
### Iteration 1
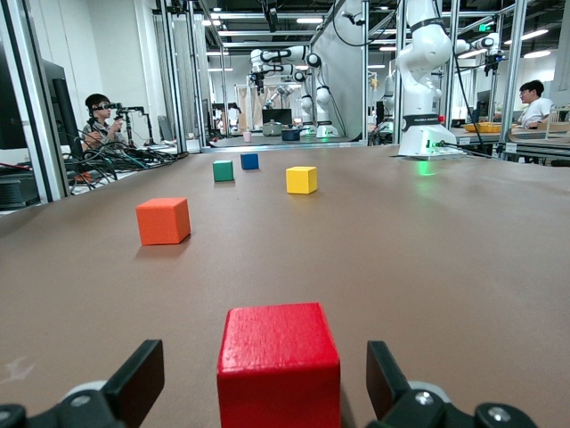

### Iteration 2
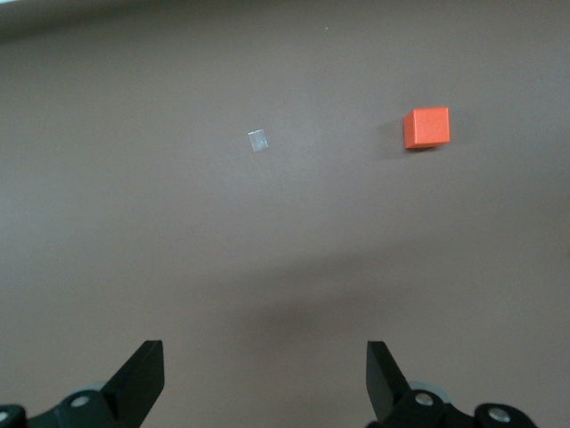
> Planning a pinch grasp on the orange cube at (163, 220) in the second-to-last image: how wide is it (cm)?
6.1 centimetres
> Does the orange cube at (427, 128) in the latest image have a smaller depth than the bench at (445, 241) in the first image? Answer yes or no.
no
